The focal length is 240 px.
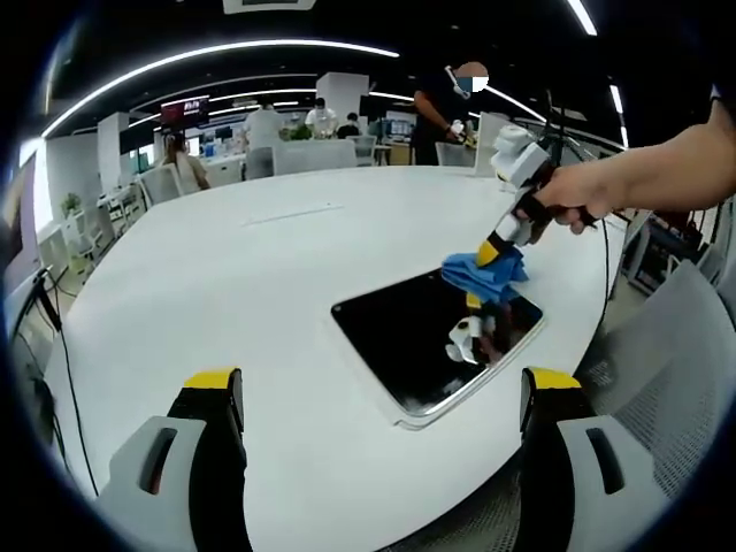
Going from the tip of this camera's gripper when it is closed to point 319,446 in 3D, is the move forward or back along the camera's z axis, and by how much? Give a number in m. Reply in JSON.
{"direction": "forward", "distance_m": 0.028}

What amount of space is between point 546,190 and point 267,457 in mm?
384

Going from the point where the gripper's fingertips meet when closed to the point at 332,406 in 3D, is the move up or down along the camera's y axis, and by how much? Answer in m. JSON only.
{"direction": "down", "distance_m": 0.064}

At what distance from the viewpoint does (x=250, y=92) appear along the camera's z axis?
3494 mm

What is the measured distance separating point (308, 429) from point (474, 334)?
0.198 metres

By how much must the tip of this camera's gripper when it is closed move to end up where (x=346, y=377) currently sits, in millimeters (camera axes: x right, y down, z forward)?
(-26, 47, 88)

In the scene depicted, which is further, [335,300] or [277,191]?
[277,191]

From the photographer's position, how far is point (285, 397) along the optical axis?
0.189 metres

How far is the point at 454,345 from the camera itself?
0.242 m

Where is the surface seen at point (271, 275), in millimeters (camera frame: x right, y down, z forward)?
(-163, 3, 355)

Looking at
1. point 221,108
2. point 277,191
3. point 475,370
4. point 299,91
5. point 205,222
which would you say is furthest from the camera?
point 299,91

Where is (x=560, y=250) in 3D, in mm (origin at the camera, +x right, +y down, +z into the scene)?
(463, -59, 484)

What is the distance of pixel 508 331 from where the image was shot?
255 mm

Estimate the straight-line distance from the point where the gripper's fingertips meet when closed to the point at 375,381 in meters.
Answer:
0.098

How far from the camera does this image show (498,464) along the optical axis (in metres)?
0.132

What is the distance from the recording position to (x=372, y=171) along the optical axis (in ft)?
3.866

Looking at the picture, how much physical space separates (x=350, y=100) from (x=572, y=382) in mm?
5473

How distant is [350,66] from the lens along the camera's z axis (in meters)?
3.640

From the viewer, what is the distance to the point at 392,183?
947mm

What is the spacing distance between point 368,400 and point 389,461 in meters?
0.060

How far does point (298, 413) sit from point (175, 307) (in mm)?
268

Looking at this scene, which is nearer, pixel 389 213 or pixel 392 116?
pixel 389 213

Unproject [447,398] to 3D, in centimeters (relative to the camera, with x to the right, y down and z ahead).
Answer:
(6.3, 11.0, 18.9)

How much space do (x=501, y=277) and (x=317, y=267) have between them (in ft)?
0.899

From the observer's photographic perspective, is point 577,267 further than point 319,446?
Yes

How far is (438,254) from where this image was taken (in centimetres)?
42.4

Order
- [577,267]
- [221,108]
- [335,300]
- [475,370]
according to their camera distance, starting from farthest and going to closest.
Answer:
[221,108], [577,267], [335,300], [475,370]
